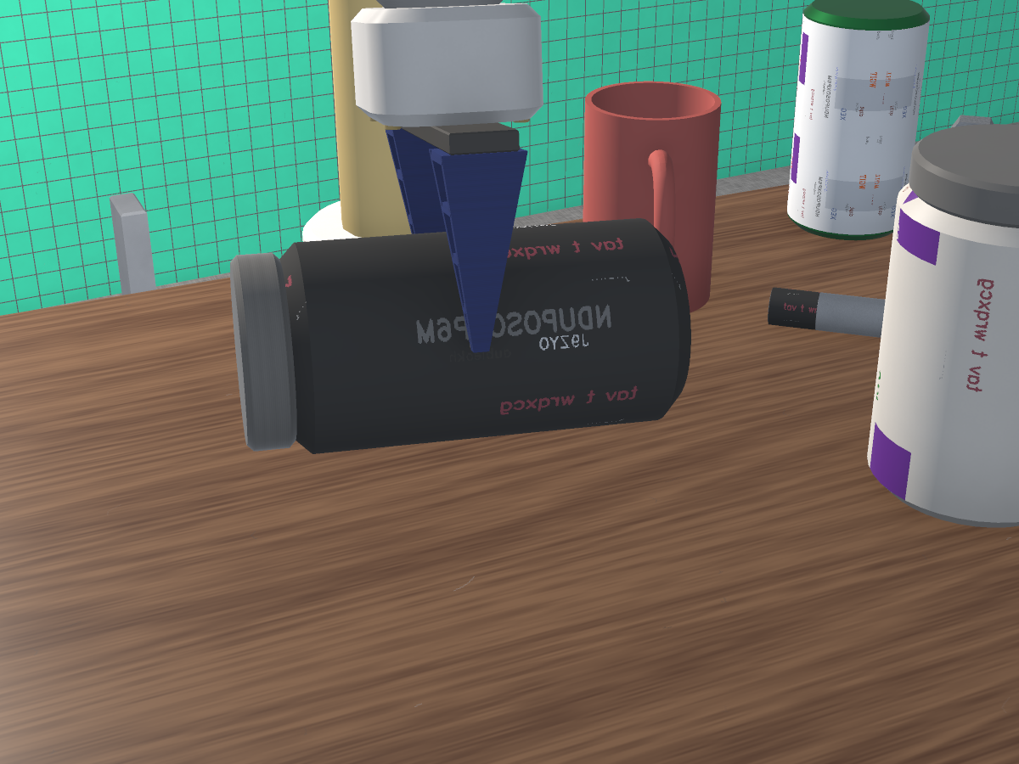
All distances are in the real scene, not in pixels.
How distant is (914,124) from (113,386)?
0.441 metres

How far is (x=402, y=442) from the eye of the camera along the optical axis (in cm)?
47.7

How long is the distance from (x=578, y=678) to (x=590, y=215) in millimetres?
305

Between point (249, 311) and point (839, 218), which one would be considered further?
point (839, 218)

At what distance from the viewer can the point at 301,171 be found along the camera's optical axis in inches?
117.67

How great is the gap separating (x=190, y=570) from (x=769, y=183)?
3.027m

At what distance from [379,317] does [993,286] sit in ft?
0.723

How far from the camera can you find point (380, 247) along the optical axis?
0.468m

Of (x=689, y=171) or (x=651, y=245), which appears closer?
(x=651, y=245)

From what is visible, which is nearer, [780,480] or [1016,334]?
[1016,334]

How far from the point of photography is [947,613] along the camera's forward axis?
0.527 metres

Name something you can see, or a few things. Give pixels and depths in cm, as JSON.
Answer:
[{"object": "can", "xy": [855, 115], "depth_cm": 80.2}, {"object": "mug", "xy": [656, 167], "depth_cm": 69.0}]

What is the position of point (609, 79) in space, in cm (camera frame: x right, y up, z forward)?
(21.2, 64.4, 323.5)

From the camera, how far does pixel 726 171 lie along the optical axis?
348.2cm

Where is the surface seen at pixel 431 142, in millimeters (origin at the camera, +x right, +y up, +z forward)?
(-23, 70, 445)

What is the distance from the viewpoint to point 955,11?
360.9cm

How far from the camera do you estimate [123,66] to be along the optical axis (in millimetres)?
2743

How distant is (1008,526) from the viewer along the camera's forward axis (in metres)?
0.575
